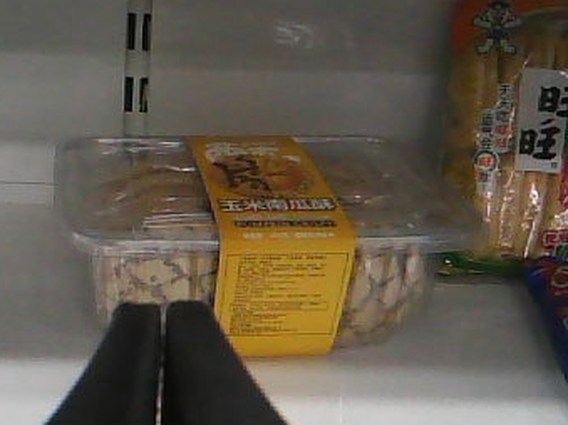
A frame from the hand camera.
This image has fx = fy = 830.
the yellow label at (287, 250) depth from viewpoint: 43 centimeters
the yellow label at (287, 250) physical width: 7 centimeters
